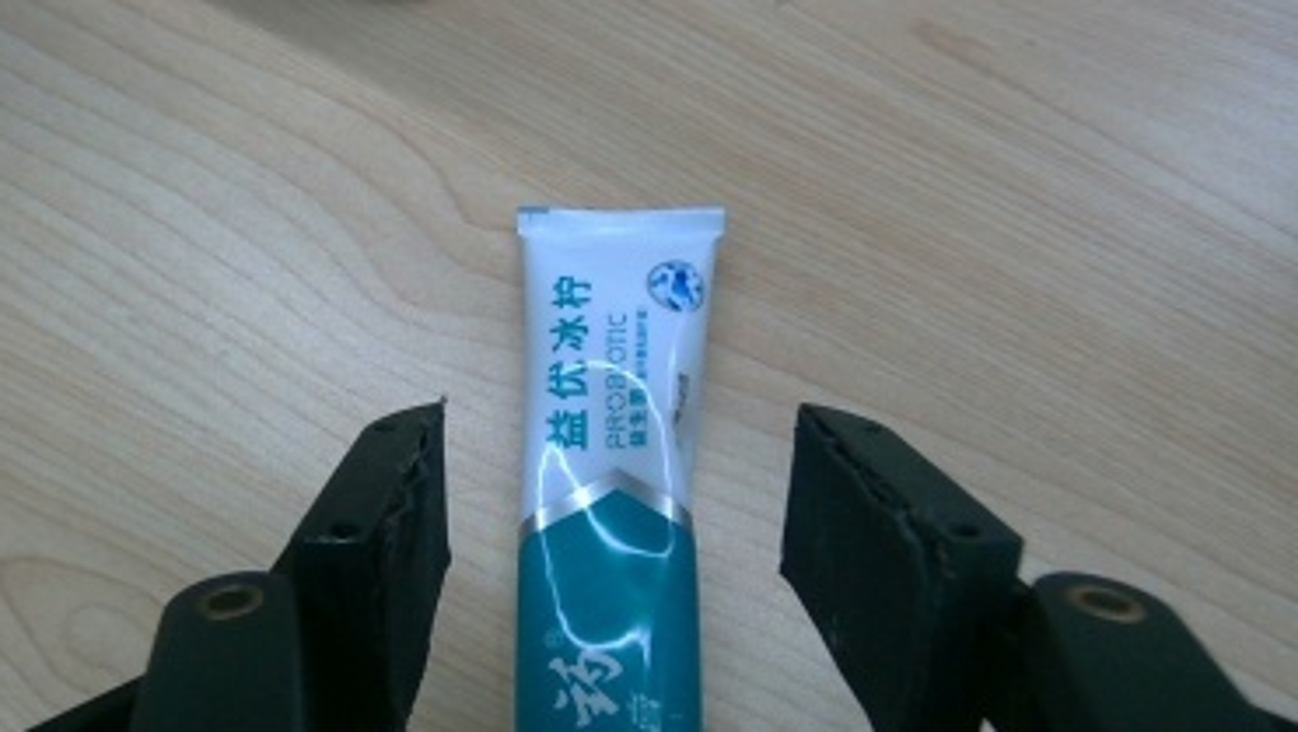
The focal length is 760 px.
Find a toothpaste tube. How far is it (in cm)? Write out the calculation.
Location: (621, 264)
Edge pixels: (526, 520), (687, 520)
Size in the image = 687 - 526 = 161 px
True size ≈ 3.1 cm
Distance from the camera = focal length × true size / size in the image = 760 × 3.1 / 161 = 14.6 cm
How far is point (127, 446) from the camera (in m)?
0.167
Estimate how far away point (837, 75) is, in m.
0.193
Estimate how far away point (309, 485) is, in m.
0.164
